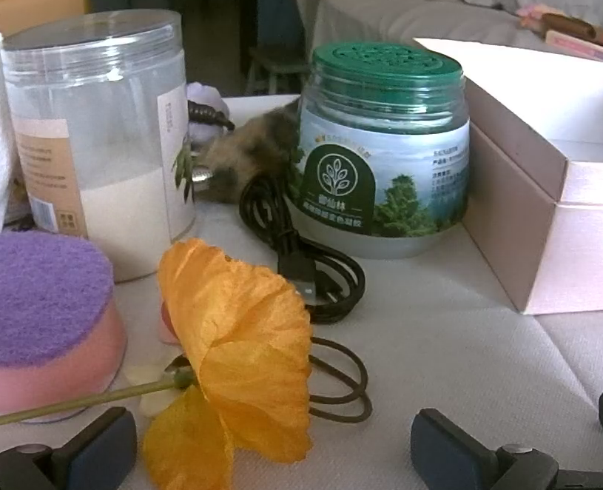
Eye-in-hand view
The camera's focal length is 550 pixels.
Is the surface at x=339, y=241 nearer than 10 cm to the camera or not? no
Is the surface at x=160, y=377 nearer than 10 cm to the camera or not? no
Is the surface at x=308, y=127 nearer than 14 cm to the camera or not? no
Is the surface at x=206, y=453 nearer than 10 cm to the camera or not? no
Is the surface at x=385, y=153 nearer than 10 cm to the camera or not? no
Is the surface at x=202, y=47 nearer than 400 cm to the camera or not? yes
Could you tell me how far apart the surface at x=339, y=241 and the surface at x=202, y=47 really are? ~247.1 cm
